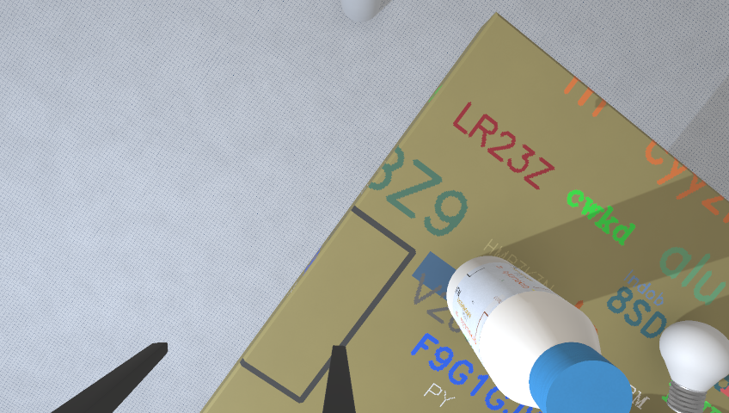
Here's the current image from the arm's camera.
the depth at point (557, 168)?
226mm
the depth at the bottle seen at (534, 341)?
148mm
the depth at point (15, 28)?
860mm
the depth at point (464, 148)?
223mm
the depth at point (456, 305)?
210mm
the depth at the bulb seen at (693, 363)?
212mm
